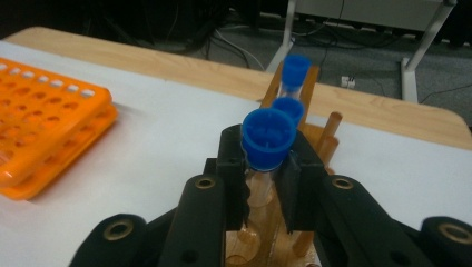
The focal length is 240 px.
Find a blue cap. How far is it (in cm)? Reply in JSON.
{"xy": [269, 130], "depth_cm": 9.2}
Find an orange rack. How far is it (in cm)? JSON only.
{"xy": [58, 111], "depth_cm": 23.2}
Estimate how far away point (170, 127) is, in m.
0.284
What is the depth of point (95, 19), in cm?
135.1
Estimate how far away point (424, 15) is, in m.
1.246
